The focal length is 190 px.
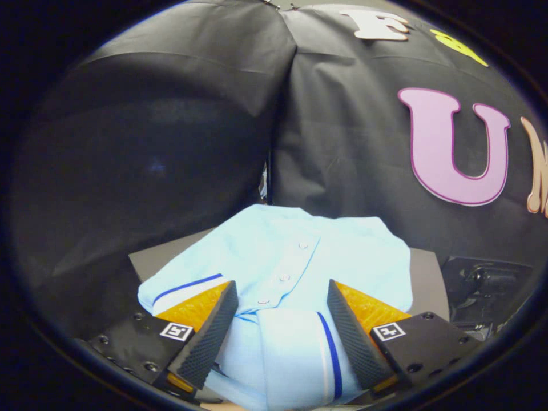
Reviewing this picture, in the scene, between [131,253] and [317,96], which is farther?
[317,96]

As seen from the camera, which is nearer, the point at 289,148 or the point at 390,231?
the point at 390,231

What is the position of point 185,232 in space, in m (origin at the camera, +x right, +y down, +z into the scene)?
(-0.183, 0.062, 0.353)

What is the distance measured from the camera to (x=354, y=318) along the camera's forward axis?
80 millimetres

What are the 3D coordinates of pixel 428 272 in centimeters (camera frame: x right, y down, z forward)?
(22.1, 11.0, 18.3)

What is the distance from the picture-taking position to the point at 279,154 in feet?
1.736

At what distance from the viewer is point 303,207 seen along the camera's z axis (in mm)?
534

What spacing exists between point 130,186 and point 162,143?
0.097 m

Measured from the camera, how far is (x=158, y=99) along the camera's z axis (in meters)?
0.209

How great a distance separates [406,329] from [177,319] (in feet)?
0.396

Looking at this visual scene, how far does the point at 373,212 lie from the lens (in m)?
0.424

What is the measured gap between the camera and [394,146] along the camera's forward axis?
35.3 cm

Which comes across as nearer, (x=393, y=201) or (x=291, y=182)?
(x=393, y=201)

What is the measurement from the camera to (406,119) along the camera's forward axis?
31.2cm

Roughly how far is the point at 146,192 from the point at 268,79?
0.392 metres

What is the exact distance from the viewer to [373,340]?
0.182 ft

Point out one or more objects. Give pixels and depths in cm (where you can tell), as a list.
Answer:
- grey table (424, 279): 17.3 cm
- light blue shirt (290, 262)

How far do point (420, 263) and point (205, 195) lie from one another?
416 millimetres
